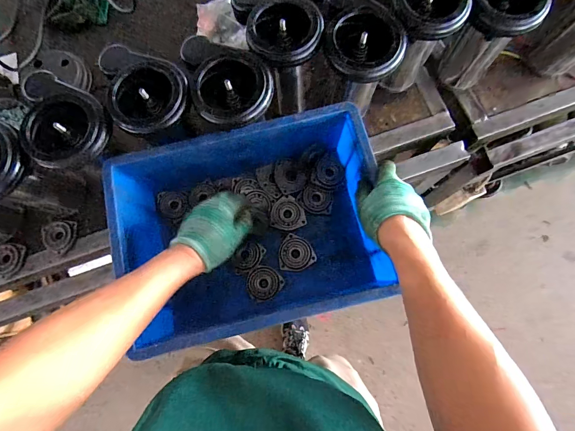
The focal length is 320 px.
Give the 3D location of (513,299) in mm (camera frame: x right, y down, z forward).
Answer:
(937, 351, 1321)

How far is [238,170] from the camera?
1.948ft

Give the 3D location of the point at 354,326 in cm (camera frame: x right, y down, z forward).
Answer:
(27.1, 45.2, 128.7)

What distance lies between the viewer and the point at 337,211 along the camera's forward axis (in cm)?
58.6

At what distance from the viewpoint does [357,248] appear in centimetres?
56.3

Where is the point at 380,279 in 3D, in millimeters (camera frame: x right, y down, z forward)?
(159, 110, 546)

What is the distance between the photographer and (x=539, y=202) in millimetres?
1328

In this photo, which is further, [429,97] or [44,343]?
[429,97]

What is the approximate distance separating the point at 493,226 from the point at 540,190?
0.231 metres

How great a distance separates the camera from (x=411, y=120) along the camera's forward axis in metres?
0.639

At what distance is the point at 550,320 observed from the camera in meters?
1.312

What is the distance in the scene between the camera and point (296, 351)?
1195 millimetres

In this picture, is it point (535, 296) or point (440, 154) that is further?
point (535, 296)

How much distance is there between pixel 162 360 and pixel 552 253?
1.554 meters

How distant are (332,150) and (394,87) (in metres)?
0.204

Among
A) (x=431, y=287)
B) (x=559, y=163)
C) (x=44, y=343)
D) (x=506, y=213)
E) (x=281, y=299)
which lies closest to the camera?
(x=44, y=343)

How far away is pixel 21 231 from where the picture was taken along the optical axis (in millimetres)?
600

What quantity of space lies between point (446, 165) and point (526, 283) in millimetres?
992

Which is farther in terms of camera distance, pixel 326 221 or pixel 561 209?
pixel 561 209

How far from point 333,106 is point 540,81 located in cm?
47.3

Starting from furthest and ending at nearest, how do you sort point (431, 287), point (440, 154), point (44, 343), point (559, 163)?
point (559, 163) > point (440, 154) > point (431, 287) > point (44, 343)

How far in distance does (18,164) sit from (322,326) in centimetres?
111.7

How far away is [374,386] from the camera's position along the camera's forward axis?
1.239 m
